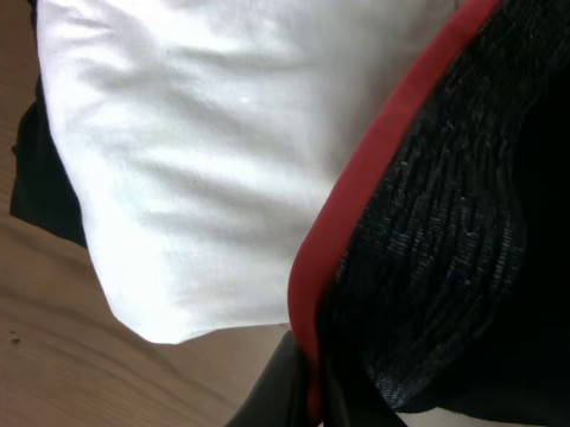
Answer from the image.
point (92, 81) camera depth ... 5.4 inches.
measured distance point (254, 191) to point (127, 263) ... 2.4 inches.
point (254, 191) vs point (284, 348) depth delta ... 2.4 inches.
point (217, 153) observed depth ... 5.5 inches.
